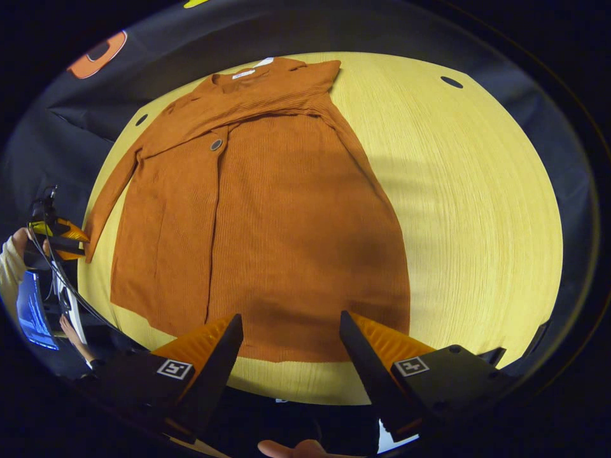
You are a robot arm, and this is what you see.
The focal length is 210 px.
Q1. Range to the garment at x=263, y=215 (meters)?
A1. 0.217m

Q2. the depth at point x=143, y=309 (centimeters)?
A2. 21.3cm

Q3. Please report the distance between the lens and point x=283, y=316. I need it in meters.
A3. 0.185m

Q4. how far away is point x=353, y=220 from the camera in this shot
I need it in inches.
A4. 7.8in

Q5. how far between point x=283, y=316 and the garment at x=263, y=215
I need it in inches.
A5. 4.8in

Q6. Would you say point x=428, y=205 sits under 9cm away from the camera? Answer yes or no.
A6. no

